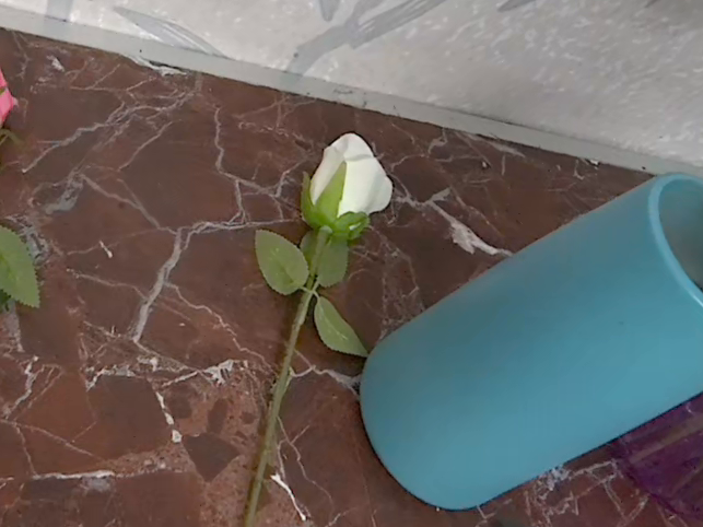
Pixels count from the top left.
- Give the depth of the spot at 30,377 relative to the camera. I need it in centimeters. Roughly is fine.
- Roughly 39 cm.
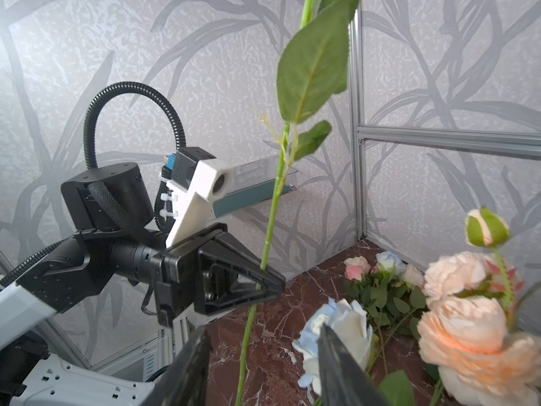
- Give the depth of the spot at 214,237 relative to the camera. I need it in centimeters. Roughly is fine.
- Roughly 23 cm.
